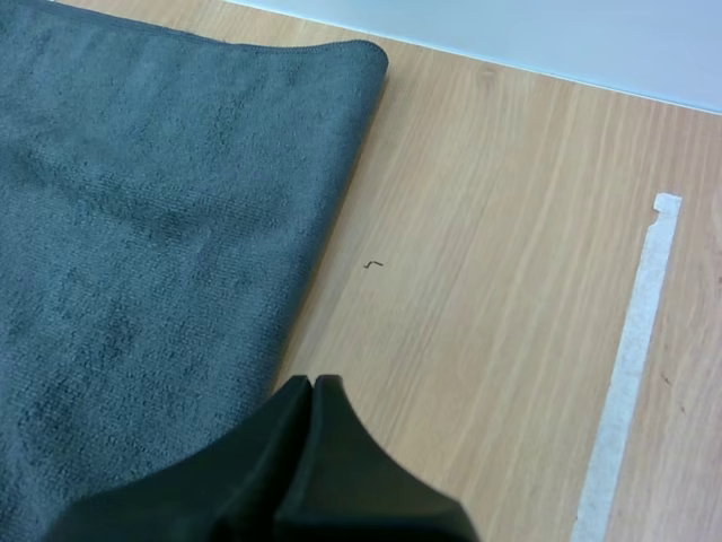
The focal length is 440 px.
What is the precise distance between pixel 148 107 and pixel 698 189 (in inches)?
12.59

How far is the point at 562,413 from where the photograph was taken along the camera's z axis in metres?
0.192

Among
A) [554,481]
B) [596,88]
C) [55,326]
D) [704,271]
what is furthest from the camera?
[596,88]

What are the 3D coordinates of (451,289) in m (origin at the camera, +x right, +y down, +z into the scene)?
(0.043, 0.007, 0.217)

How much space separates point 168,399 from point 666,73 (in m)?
0.314

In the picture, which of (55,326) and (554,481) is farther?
(55,326)

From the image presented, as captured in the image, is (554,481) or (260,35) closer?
(554,481)

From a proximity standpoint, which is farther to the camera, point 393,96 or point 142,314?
point 393,96

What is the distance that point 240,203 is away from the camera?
0.243m

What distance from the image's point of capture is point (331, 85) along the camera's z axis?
0.260 metres

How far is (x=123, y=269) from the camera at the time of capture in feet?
0.778

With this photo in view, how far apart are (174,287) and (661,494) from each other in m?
0.244

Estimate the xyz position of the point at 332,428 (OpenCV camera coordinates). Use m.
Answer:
(-0.007, 0.030, 0.085)

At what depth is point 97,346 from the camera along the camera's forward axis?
0.729 ft

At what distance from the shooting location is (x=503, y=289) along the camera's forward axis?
214 millimetres

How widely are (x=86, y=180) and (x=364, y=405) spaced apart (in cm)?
21.2

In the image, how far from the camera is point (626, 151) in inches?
9.18

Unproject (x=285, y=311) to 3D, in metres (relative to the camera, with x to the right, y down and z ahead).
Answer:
(-0.039, 0.018, 0.215)

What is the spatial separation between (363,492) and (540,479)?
6.16 inches

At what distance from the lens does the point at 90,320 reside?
0.747ft

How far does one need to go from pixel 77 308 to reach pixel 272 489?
0.215 m

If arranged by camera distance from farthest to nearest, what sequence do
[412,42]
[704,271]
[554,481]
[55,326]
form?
[412,42] → [55,326] → [704,271] → [554,481]

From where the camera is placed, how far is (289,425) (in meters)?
0.085
